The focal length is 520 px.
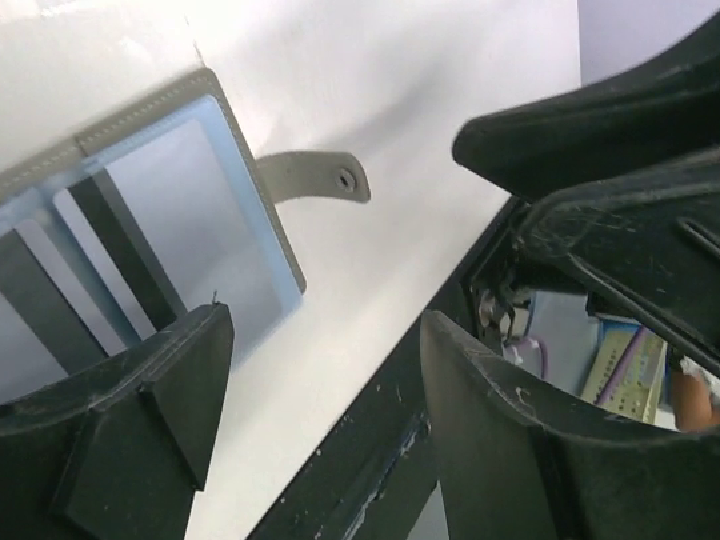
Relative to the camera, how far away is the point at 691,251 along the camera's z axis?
132 millimetres

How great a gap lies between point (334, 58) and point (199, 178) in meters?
0.103

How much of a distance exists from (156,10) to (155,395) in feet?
0.459

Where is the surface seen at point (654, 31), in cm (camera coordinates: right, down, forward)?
(31.8, -25.8, 56.5)

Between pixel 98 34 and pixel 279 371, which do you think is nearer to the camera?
pixel 98 34

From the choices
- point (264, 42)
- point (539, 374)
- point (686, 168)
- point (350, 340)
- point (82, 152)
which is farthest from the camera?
point (539, 374)

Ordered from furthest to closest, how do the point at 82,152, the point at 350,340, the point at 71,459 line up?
the point at 350,340
the point at 82,152
the point at 71,459

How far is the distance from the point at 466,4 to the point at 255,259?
25.1cm

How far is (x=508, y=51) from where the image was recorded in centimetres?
41.5

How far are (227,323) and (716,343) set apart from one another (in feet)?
0.437

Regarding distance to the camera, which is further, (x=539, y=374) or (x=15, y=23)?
(x=539, y=374)

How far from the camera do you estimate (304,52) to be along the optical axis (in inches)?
9.02

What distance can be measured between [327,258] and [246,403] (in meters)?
0.080

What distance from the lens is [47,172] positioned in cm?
14.6

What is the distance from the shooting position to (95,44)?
0.507 ft

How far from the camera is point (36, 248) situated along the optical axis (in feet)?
0.466

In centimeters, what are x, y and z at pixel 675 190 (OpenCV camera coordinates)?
(7.3, -1.8, 12.2)

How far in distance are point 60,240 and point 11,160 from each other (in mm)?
25

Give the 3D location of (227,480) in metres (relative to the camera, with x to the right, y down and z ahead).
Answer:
(-0.057, 0.090, 0.222)

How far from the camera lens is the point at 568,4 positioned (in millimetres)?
526

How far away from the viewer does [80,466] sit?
6.4cm

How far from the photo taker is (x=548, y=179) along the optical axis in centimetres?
17.8

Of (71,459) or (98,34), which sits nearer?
(71,459)
